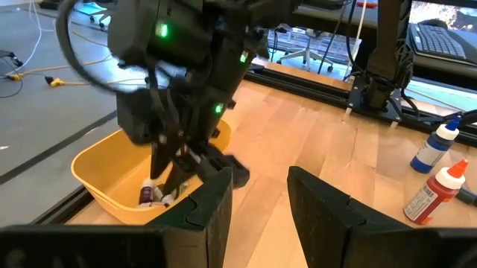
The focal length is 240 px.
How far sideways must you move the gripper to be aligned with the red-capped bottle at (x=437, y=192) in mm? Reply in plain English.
I'd say 257 millimeters right.
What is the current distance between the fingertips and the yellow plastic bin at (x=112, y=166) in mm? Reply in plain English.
324 millimeters, roughly.
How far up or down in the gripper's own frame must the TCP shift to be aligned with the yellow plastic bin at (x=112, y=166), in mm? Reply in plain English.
Move 111 millimeters down.
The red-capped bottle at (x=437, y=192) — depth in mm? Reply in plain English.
I'd estimate 324 millimeters.
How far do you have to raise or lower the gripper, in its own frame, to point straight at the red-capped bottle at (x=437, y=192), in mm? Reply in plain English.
You'd move 127 millimeters down.
